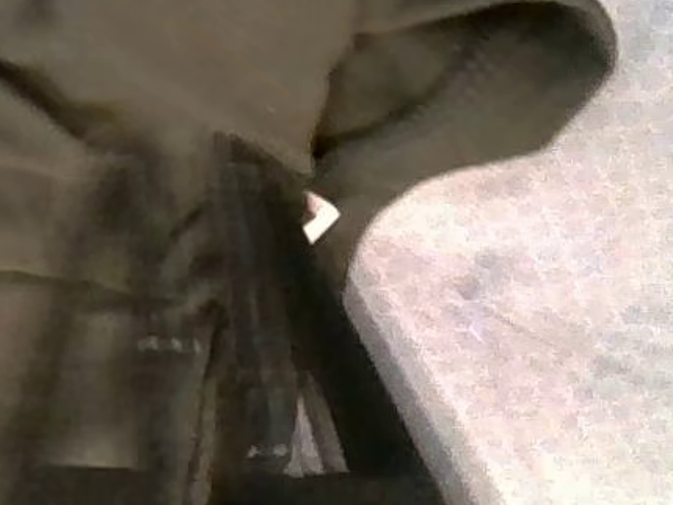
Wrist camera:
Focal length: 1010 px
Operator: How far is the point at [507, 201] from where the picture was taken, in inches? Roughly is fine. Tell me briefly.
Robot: 10 inches, roughly.
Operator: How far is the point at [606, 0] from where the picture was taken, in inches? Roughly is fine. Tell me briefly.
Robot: 9 inches, roughly.
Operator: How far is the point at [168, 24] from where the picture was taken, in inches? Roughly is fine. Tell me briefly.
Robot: 7 inches, roughly.
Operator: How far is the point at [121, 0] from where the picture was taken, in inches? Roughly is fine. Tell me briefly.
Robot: 6 inches, roughly.
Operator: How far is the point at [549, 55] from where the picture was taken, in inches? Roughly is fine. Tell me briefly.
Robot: 7 inches, roughly.
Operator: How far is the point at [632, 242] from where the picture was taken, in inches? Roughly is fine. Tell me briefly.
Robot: 11 inches, roughly.
